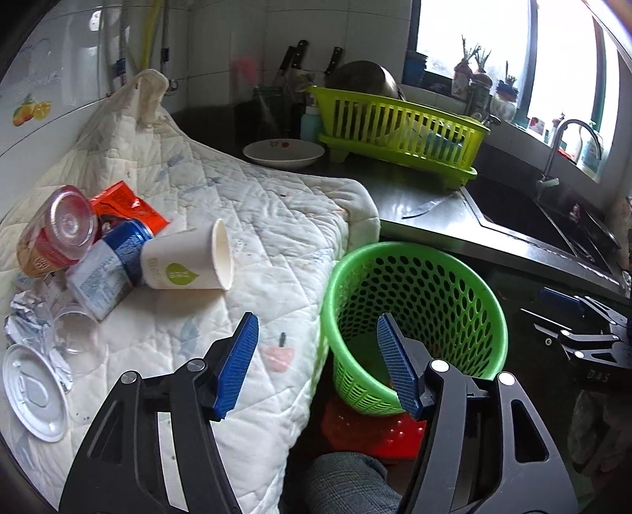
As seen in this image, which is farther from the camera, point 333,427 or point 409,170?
point 409,170

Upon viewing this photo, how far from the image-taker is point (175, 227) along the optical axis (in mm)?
302

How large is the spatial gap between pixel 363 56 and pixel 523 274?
0.770m

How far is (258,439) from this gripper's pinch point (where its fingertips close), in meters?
0.107

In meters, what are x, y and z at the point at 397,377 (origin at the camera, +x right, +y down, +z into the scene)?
(0.031, 0.047, 0.082)

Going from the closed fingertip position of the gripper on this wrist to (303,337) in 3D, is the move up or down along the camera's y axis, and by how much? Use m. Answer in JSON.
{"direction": "down", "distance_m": 0.039}

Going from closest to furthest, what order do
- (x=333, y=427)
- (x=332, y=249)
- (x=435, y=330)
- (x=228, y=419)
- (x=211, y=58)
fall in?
(x=228, y=419) < (x=332, y=249) < (x=333, y=427) < (x=435, y=330) < (x=211, y=58)

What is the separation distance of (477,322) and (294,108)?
28.53 inches

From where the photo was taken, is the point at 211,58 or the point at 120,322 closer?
the point at 120,322

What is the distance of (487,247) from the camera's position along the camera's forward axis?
1.181ft

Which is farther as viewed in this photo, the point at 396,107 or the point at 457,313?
the point at 396,107

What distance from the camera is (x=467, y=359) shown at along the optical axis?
0.308 m

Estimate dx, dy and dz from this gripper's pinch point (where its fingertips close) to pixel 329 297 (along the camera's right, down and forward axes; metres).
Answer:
(0.014, 0.015, 0.156)

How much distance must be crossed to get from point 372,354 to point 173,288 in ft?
1.339

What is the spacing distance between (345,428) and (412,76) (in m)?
0.990

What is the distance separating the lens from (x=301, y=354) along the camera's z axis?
0.662ft

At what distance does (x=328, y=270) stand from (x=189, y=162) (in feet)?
1.213

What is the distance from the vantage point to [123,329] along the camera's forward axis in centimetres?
17.7

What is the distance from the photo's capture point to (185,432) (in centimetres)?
4.3

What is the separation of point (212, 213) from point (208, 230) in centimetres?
14.7

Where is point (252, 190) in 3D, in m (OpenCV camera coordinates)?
(-0.109, -0.108, 0.387)

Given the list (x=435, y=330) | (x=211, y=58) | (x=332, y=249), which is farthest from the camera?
(x=211, y=58)

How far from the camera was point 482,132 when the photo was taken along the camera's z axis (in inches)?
15.77

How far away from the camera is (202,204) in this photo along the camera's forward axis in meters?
0.352

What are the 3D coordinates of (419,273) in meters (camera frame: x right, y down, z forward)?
(0.177, 0.032, 0.401)

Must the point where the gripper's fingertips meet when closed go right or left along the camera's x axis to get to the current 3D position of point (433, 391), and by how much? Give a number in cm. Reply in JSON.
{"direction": "right", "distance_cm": 3.8}

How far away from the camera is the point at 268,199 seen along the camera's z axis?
0.376 metres
